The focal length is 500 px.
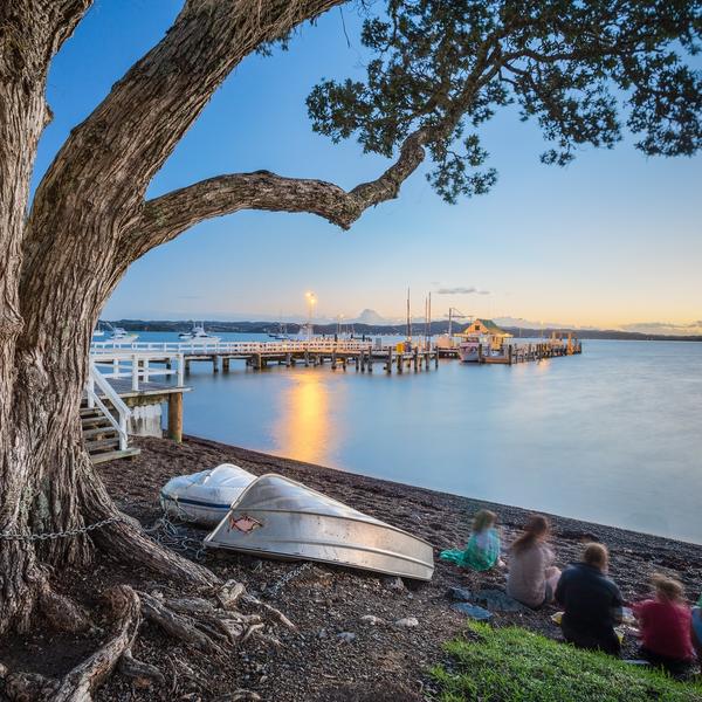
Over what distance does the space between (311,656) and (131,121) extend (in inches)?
130

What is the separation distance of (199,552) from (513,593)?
10.3ft

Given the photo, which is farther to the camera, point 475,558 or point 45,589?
point 475,558

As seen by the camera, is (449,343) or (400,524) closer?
(400,524)

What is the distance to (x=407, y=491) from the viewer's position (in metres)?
11.3

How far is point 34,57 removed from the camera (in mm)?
2602

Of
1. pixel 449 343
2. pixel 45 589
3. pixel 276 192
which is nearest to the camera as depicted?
pixel 45 589

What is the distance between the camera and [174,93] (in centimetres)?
291

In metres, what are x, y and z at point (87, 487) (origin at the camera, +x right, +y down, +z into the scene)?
(-1.84, 0.95, 3.47)

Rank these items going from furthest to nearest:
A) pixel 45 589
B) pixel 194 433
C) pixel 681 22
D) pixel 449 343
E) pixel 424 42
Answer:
pixel 449 343 > pixel 194 433 > pixel 424 42 > pixel 681 22 > pixel 45 589

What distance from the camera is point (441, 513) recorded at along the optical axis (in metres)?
9.14

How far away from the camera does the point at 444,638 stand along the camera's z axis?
3.56 meters

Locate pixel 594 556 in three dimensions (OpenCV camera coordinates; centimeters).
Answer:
(201, 169, 411)

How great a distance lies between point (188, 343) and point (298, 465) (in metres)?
23.3

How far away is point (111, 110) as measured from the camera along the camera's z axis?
114 inches

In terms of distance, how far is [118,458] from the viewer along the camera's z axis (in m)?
9.20

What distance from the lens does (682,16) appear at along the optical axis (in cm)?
508

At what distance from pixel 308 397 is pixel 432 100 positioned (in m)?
24.6

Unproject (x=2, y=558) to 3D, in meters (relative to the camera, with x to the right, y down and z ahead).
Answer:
(-1.94, 1.16, 2.77)

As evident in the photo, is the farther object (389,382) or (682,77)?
(389,382)

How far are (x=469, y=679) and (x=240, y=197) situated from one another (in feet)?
11.1

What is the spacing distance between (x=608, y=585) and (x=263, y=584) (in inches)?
110

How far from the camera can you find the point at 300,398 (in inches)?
1150
